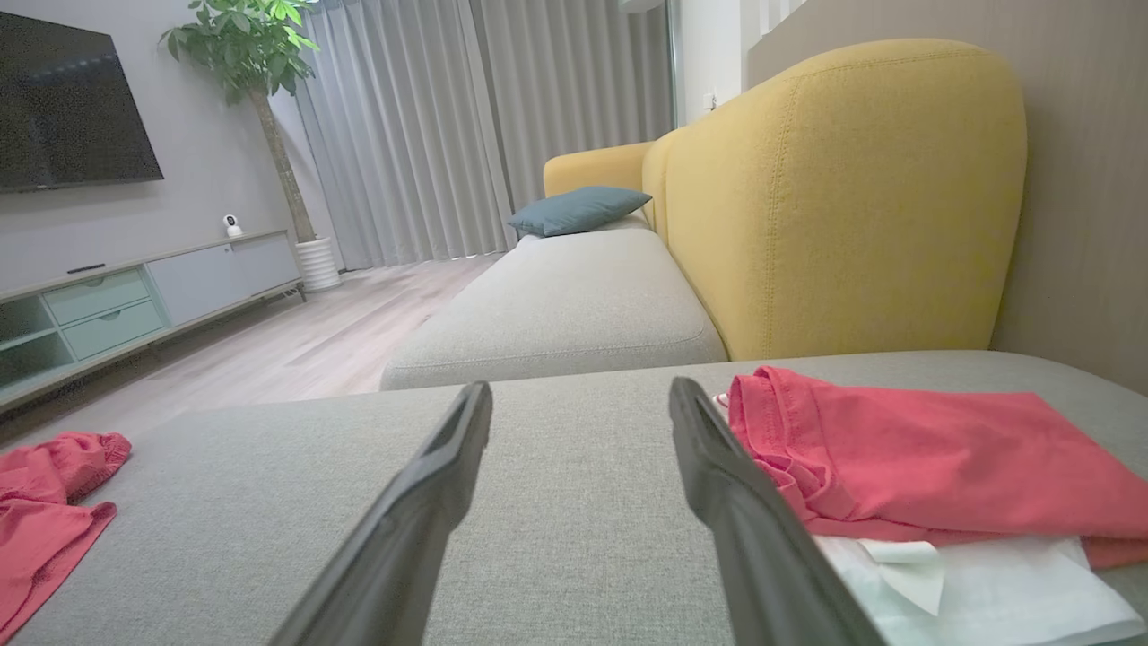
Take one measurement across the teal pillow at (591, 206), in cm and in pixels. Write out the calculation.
True span ≈ 52.2 cm
Edge pixels: (518, 229), (641, 192)
Apparent span = √((641 − 518)² + (229 − 192)²) = 128 px
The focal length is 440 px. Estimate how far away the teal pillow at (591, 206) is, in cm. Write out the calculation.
Depth = focal length × true span ÷ apparent span = 440 × 52.2 ÷ 128 = 179.4 cm
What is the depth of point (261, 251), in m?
2.624
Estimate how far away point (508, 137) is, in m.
3.515
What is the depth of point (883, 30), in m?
0.736
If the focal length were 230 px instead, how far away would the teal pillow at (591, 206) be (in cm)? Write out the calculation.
Depth = focal length × true span ÷ apparent span = 230 × 52.2 ÷ 128 = 93.8 cm
